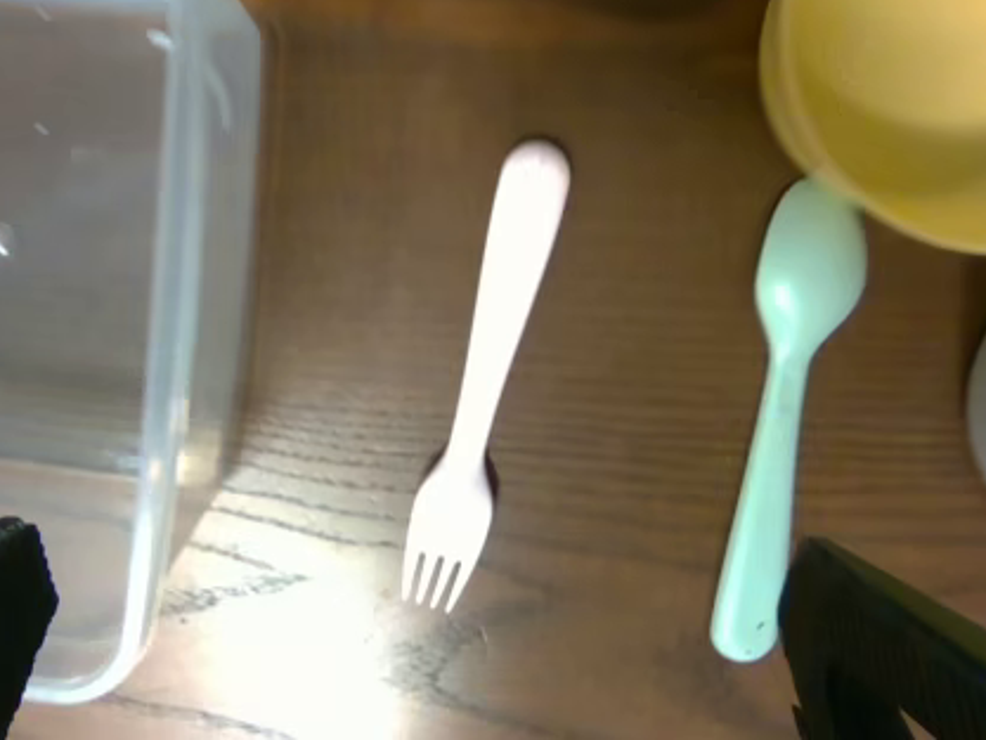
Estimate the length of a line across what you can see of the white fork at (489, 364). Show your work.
Actual size ≈ 15.9 cm
Opposite edges: (429, 606), (545, 143)
Size in the image = √((545 - 429)² + (606 - 143)²) = 477 px
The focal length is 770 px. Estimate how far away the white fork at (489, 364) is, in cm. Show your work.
Depth = focal length × actual size / size in the image = 770 × 15.9 / 477 = 25.7 cm
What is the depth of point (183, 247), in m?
0.254
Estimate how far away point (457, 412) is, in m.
0.251
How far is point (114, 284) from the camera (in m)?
0.257
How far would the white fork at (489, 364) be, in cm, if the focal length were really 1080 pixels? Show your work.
Depth = focal length × actual size / size in the image = 1080 × 15.9 / 477 = 36.0 cm
